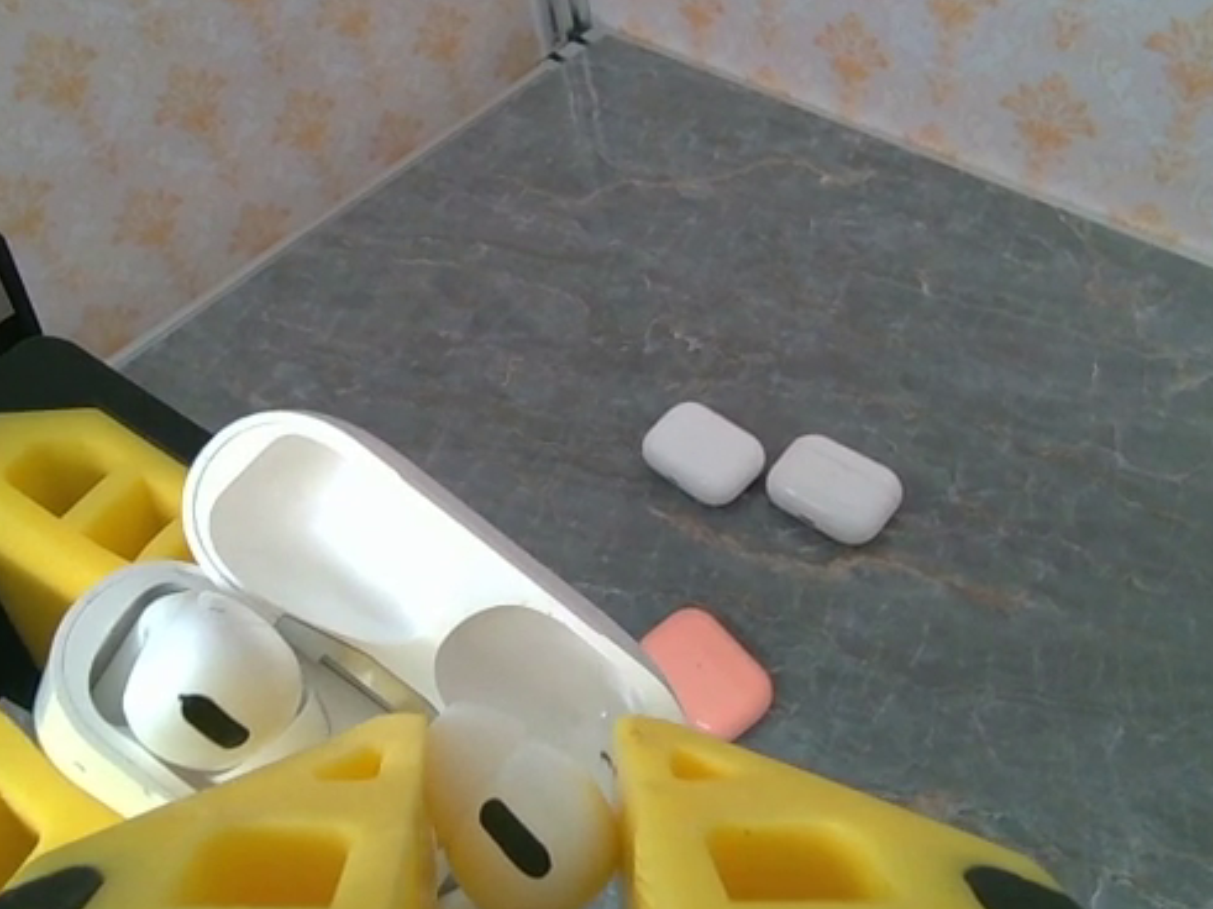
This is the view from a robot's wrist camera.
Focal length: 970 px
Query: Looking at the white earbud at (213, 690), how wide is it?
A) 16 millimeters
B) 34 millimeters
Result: A
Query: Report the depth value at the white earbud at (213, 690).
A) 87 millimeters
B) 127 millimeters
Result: A
